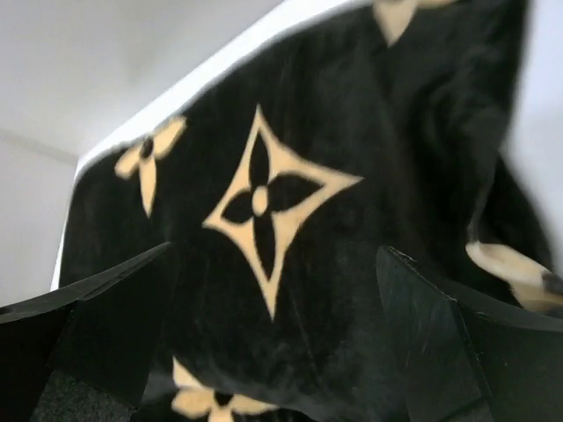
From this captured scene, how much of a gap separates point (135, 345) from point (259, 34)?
1.821ft

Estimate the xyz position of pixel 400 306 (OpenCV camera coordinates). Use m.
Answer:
(0.038, 0.033, 0.120)

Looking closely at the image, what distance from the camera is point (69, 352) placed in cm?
7.8

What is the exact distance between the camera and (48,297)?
8.9 cm

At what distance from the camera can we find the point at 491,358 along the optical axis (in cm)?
6.7

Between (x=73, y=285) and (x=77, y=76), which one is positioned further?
(x=77, y=76)

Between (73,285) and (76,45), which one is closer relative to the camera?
(73,285)

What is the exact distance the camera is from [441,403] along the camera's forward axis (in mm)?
89

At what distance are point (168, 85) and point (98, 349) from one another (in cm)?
69.1

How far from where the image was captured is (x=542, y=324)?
0.068 meters

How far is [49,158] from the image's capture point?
0.864 metres

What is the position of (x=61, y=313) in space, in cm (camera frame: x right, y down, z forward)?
(-5.1, 2.3, 7.6)

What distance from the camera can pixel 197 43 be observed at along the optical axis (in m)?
0.599

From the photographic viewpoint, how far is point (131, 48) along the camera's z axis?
1.966 feet

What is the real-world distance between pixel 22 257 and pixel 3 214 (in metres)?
0.103

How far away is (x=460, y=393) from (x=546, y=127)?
0.283 metres

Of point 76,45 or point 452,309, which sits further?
point 76,45

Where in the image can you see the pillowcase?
[290, 176]
